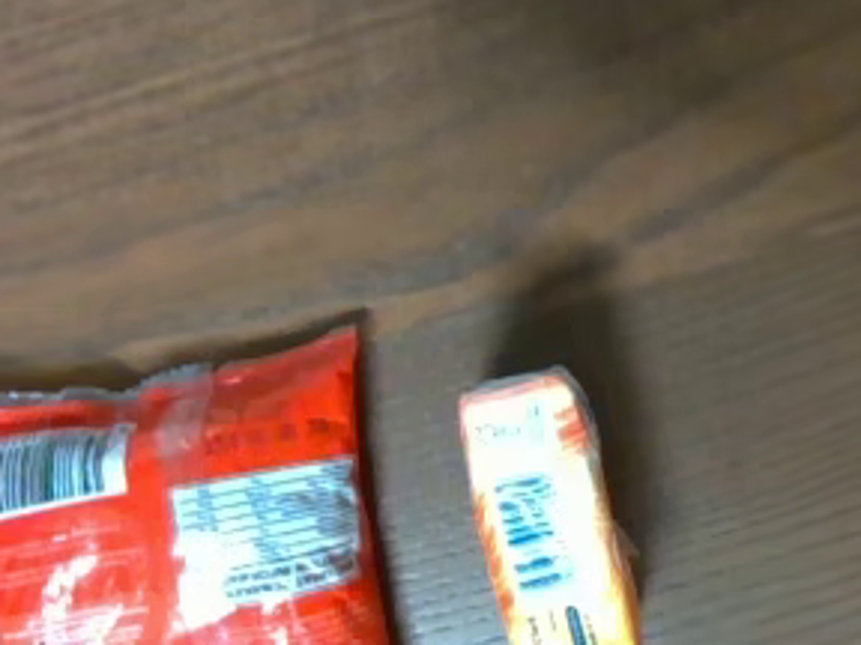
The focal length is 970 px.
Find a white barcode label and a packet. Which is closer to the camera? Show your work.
White barcode label: pixel (46, 470), depth ≈ 23.5 cm
Packet: pixel (545, 524), depth ≈ 20.8 cm
Depths: 20.8 < 23.5
Closer: packet
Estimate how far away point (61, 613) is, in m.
0.236
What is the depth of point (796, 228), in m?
0.257
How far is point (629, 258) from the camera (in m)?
0.259
